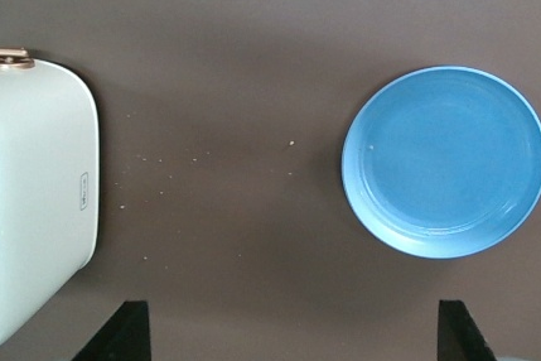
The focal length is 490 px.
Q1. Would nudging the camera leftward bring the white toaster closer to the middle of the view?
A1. Yes

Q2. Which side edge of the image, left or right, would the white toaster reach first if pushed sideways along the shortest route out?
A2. Left

